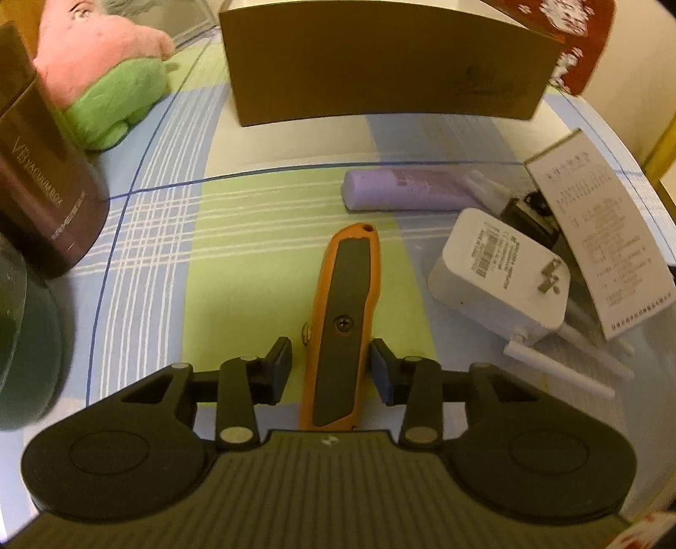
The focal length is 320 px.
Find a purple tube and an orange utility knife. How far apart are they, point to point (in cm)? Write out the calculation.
Purple tube: pixel (383, 187), depth ≈ 20.3 cm
Orange utility knife: pixel (348, 288), depth ≈ 16.8 cm
Gap across the image ≈ 6.9 cm
Depth gap = 20.3 - 16.8 = 3.5 cm
Straight-line distance = √(gap across the image² + depth gap²) = √(6.9² + 3.5²) = 7.7 cm
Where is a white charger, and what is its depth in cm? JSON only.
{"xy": [491, 273], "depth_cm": 15.9}
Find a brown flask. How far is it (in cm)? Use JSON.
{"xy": [76, 205], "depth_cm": 17.6}
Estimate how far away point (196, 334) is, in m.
0.174
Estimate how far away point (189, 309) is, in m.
0.182
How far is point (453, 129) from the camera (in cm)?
27.7
